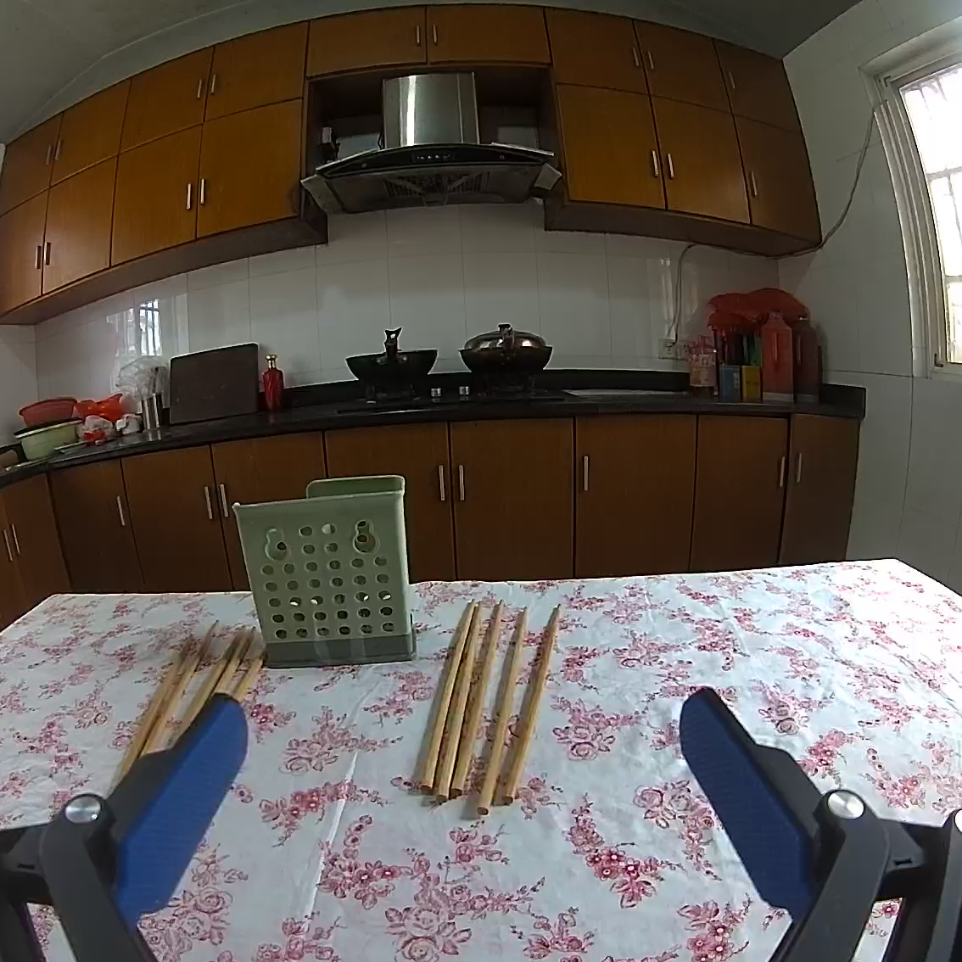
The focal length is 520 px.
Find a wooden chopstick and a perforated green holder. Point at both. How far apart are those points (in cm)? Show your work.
Wooden chopstick: pixel (512, 664), depth ~ 39.4 cm
Perforated green holder: pixel (324, 556), depth ~ 37.9 cm
Offset in the image plane ~ 16.3 cm
Depth offset = 39.4 - 37.9 = 1.5 cm
Straight-line distance = sqrt(offset in the image plane**2 + depth offset**2) = sqrt(16.3**2 + 1.5**2) = 16.4 cm
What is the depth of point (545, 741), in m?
0.311
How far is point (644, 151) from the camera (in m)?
1.351
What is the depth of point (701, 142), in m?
1.324
